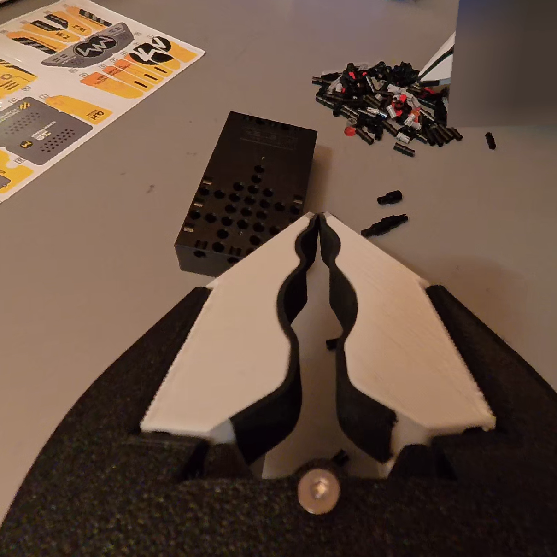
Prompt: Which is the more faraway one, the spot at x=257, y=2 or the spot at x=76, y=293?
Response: spot at x=257, y=2

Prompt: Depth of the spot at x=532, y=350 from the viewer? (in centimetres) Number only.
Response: 19.3

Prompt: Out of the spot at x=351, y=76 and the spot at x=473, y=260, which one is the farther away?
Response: spot at x=351, y=76

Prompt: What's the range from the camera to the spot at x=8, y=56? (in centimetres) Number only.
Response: 27.4

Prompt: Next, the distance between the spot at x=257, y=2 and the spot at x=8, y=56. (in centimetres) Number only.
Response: 21.8

